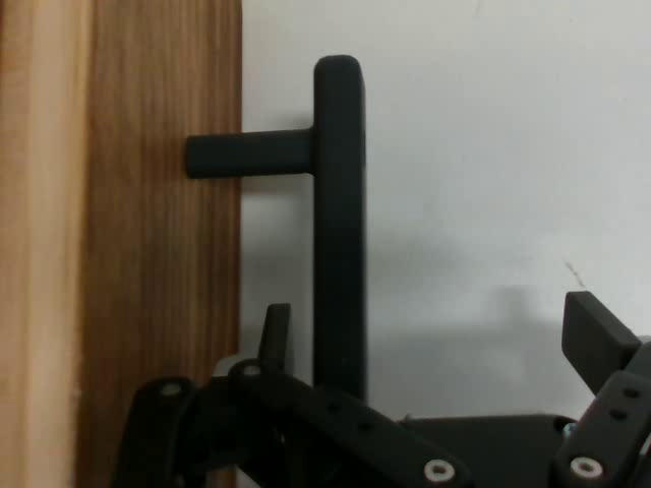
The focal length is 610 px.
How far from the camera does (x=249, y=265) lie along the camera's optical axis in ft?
0.782

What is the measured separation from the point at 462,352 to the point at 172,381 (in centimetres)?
12.0

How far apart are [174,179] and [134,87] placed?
30 mm

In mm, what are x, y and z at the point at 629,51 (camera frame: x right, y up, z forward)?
(108, 69, 221)

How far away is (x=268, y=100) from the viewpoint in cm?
24.7

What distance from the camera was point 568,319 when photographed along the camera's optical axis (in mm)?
180

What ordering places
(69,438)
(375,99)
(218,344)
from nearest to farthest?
1. (69,438)
2. (218,344)
3. (375,99)

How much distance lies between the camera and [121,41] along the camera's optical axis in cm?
14.9

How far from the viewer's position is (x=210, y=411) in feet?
0.430

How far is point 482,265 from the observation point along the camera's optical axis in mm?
222

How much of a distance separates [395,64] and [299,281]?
0.300ft

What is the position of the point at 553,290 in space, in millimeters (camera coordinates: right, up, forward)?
(79, -16, 216)

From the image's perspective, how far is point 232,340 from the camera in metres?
0.225

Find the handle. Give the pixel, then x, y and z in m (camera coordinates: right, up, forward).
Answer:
(340,225), at (0.004, 0.005, 0.174)

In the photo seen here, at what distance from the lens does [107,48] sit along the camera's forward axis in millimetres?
143

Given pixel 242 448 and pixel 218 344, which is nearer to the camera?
pixel 242 448

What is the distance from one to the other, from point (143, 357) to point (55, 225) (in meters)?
0.041

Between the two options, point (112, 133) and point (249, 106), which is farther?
point (249, 106)
